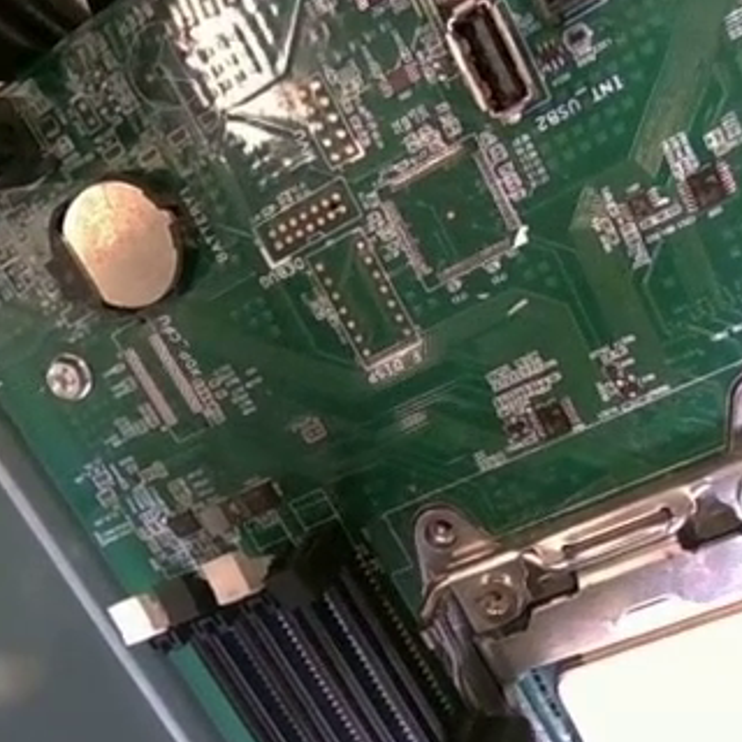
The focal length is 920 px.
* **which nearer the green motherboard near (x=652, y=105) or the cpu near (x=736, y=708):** green motherboard
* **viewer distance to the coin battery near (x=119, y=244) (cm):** 14.4
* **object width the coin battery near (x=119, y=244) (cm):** 2.1
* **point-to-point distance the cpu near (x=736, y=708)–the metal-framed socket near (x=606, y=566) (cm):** 3.2
